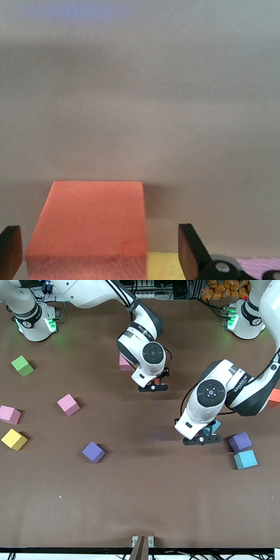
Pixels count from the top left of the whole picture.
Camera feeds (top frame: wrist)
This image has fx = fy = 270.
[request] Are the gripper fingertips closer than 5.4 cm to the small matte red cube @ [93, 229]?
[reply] Yes
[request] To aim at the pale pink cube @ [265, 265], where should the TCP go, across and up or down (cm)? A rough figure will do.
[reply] 12 to the right, then 5 down
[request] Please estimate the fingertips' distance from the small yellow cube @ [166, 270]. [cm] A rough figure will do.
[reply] 7
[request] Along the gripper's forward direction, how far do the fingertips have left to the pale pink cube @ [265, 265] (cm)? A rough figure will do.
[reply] 3
